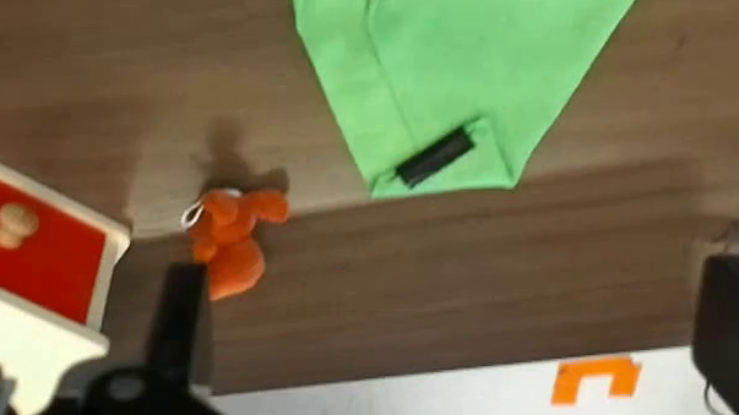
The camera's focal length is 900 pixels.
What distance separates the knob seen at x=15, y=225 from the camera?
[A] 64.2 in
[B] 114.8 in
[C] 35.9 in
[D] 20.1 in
D

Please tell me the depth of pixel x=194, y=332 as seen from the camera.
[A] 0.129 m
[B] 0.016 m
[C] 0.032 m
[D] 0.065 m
A

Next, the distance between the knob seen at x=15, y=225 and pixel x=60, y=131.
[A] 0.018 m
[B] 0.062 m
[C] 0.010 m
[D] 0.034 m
B

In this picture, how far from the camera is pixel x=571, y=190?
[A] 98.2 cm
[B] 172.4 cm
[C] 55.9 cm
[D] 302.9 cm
C

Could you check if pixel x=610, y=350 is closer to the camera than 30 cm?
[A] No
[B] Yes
A

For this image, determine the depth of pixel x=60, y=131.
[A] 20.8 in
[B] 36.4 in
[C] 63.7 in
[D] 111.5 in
A

